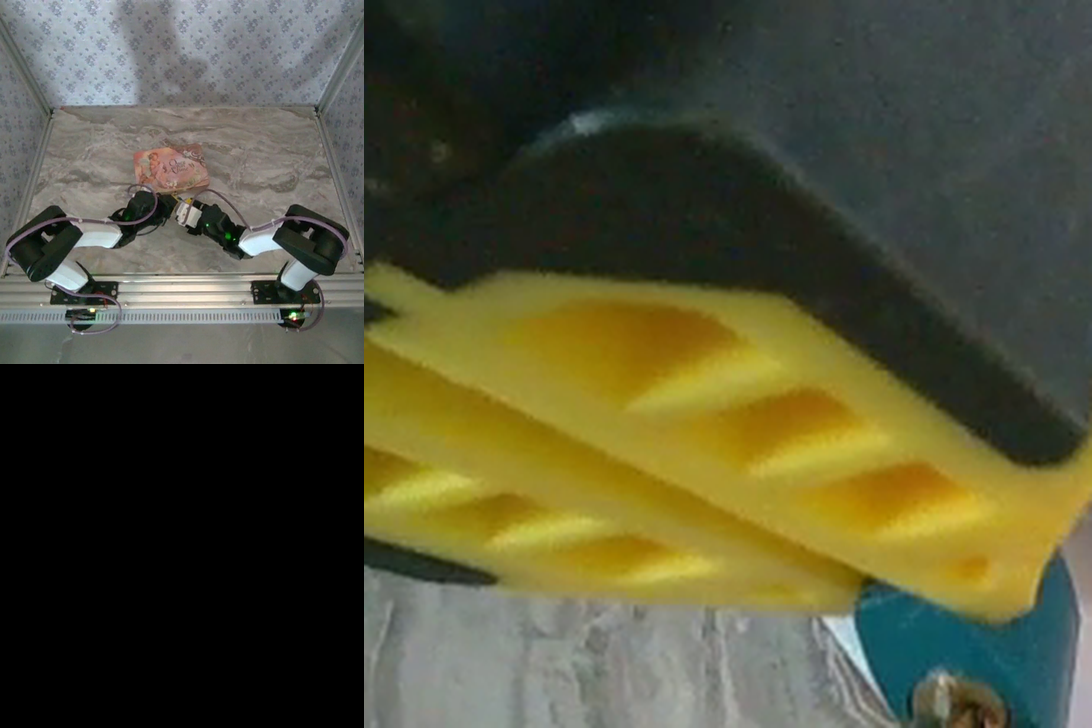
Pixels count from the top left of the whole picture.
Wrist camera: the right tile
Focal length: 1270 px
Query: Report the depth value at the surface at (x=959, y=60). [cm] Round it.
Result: Approx. 6 centimeters.
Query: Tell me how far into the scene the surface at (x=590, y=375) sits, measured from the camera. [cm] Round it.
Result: Approx. 7 centimeters.
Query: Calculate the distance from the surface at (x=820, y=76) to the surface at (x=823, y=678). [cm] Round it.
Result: Approx. 14 centimeters.
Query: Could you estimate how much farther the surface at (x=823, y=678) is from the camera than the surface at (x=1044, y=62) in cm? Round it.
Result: Approx. 10 centimeters.
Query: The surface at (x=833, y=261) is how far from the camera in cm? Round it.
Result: Approx. 5 centimeters.
